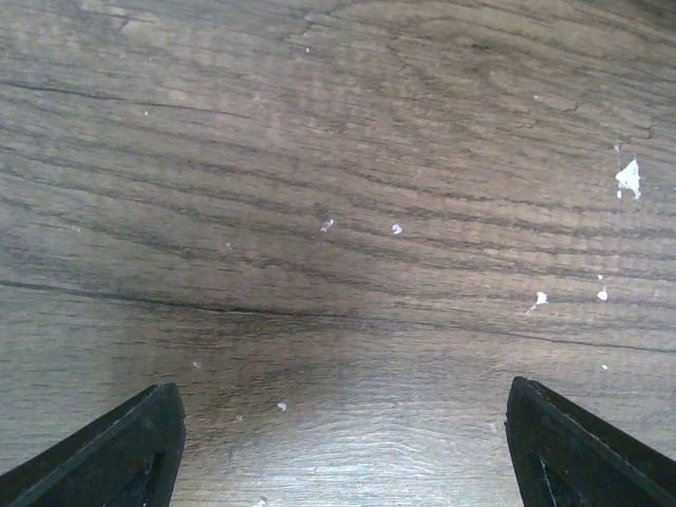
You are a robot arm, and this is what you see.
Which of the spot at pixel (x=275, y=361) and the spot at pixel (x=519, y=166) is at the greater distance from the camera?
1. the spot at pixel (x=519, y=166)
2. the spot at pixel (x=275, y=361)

1.

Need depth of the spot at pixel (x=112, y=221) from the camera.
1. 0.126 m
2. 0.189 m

1.

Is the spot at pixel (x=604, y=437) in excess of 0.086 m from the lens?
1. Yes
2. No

2.

